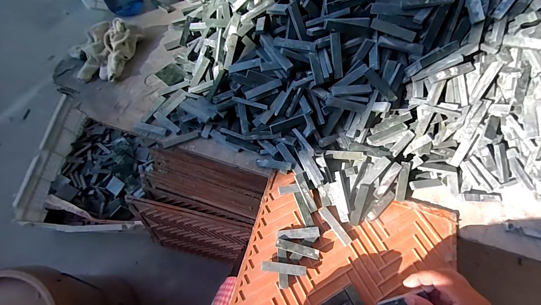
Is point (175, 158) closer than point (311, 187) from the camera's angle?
No

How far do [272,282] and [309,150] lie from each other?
196mm

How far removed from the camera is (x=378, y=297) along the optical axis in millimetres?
341

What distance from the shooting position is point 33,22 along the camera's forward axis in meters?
1.085

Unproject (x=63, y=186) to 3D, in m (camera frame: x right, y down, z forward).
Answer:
(-0.555, 0.091, 0.651)

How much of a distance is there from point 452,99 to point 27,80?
130.4 cm

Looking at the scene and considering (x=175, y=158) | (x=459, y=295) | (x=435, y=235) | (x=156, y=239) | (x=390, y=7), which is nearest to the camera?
(x=459, y=295)

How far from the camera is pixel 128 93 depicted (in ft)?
1.476

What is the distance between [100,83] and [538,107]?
27.33 inches

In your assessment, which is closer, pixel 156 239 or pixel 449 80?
pixel 449 80

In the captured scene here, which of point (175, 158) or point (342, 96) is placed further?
point (175, 158)

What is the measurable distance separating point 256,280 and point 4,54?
4.140ft

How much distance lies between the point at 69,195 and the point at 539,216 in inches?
38.53

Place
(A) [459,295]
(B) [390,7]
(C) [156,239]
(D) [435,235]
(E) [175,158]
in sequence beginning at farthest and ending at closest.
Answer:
1. (C) [156,239]
2. (E) [175,158]
3. (D) [435,235]
4. (B) [390,7]
5. (A) [459,295]

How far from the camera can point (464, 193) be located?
39.5 cm

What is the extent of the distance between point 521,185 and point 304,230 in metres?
0.347

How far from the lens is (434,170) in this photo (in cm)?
40.2

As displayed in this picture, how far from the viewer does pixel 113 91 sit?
0.448 meters

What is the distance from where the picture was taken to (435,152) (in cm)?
40.8

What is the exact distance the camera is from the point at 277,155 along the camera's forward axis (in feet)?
1.365

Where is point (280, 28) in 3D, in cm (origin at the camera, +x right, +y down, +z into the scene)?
(1.6, -19.6, 39.7)

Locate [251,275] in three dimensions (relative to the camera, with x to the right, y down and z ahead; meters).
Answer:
(-0.028, 0.174, 0.350)

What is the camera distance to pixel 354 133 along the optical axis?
393 mm
